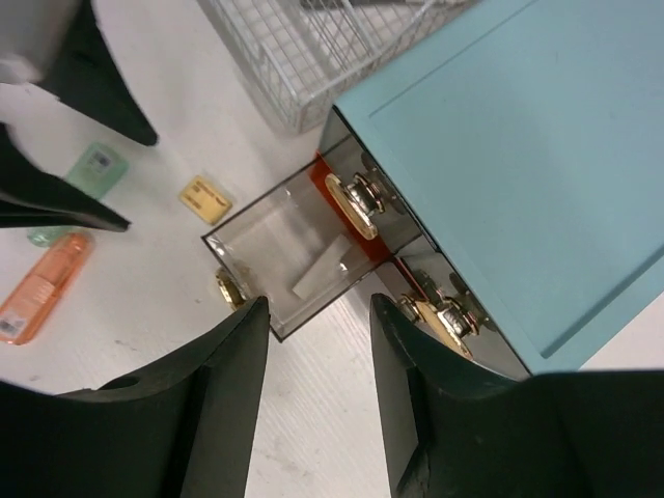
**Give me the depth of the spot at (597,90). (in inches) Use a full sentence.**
The camera sees the spot at (597,90) at a depth of 7.7 in.

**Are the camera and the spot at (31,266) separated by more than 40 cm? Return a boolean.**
False

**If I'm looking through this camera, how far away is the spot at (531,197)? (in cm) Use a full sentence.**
The spot at (531,197) is at a depth of 18.7 cm.

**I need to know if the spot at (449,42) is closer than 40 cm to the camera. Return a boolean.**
True

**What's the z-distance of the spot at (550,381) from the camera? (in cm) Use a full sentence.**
Measured from the camera, the spot at (550,381) is 3.5 cm away.

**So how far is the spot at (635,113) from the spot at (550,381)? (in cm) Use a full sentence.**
distance from the spot at (635,113) to the spot at (550,381) is roughly 22.1 cm

